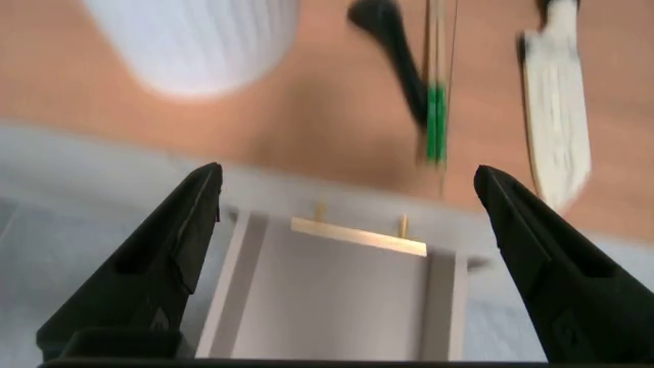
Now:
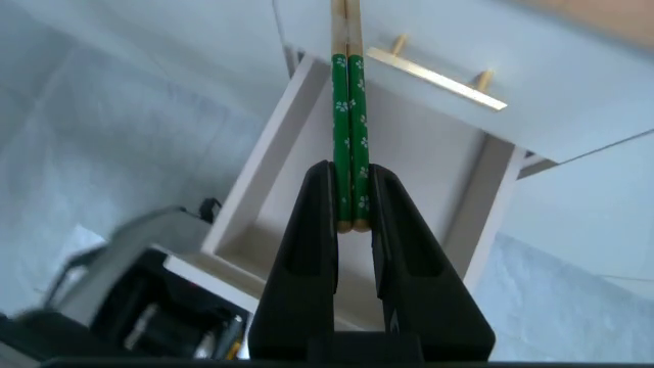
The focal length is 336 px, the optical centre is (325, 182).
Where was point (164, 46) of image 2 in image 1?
[102, 216]
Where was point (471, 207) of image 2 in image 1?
[435, 311]
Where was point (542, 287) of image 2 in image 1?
[534, 344]
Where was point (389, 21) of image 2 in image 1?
[302, 201]
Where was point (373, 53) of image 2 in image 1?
[296, 224]
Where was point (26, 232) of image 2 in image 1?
out of view
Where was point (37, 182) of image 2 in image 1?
out of view
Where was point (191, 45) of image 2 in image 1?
[128, 215]
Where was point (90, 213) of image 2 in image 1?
out of view
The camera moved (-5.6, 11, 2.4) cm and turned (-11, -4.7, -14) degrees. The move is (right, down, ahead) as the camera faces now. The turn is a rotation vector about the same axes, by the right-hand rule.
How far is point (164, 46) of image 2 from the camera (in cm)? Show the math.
In image 1: (102, 216)
Lens distortion: small
With the camera's turn undone = (102, 216) rotated by (11, 4.7, 14) degrees = (143, 102)
Shift in y = 102 - 46 = 56 px
Pixels from centre = 102 - 182 = -80 px
Depth = (focal length * move down - pixels from centre * move ahead) / shift = (336 * 11 - (-80) * 2.4) / 56 = (3696 - (-192)) / 56 = 3888 / 56 = 69.4 cm
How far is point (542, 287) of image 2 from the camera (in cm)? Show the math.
In image 1: (534, 344)
Lens distortion: small
With the camera's turn undone = (534, 344) rotated by (11, 4.7, 14) degrees = (517, 323)
Shift in y = 323 - 287 = 36 px
Pixels from centre = 323 - 182 = 141 px
Depth = (focal length * move down - pixels from centre * move ahead) / shift = (336 * 11 - 141 * 2.4) / 36 = (3696 - 338.4) / 36 = 3357.6 / 36 = 93.3 cm
